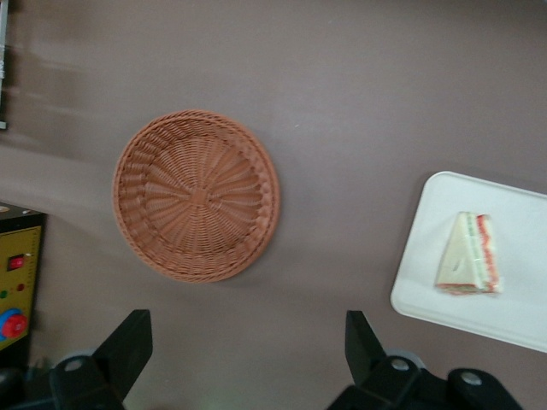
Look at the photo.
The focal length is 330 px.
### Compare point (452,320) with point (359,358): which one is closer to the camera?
Point (359,358) is closer.

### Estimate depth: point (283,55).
It's 0.574 m away.

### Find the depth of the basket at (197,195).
The basket at (197,195) sits about 0.604 m away.

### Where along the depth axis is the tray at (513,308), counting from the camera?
It's 0.583 m away.

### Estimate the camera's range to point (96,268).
0.651 m, roughly.

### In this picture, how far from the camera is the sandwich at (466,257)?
Maybe 0.576 m.

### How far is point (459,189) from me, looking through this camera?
About 0.568 m from the camera.

